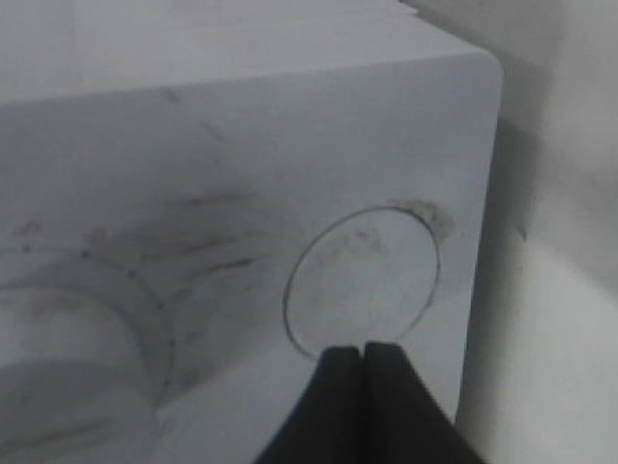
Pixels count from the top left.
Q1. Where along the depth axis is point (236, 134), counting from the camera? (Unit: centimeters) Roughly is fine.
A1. 11

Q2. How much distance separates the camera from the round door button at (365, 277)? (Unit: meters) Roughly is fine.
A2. 0.14

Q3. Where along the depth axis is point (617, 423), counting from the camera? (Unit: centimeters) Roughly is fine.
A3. 15

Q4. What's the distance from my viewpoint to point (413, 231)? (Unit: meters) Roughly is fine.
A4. 0.14

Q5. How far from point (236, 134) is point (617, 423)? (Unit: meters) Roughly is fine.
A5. 0.10

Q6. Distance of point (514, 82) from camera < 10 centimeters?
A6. no

